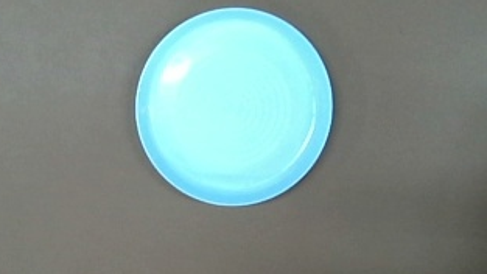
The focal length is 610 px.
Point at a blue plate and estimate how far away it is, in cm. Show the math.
Pixel: (234, 108)
Endpoints: (234, 8), (234, 206)
Size in pixels = 206 - 8 = 198 px
True size ≈ 18.6 cm
Distance from the camera = focal length · true size / size in pixels = 610 · 18.6 / 198 = 57.3 cm
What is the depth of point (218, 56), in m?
0.575
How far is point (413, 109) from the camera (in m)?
0.572
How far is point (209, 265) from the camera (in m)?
0.612
